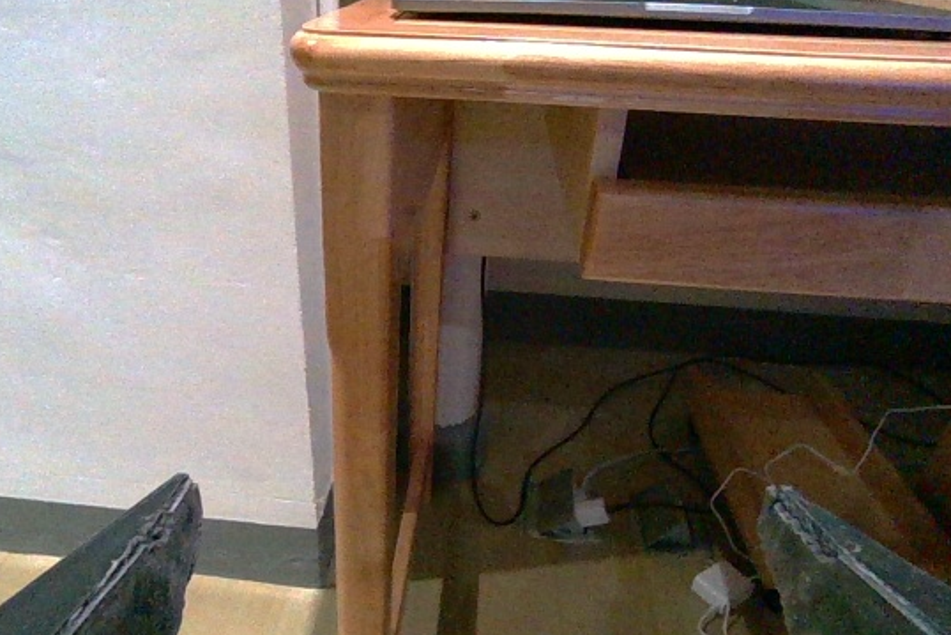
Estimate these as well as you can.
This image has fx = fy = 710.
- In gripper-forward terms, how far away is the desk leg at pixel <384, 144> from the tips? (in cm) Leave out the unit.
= 26.5
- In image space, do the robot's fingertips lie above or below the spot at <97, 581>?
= above
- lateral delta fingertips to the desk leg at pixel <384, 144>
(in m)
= 0.024 left
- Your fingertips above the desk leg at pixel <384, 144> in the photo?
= no
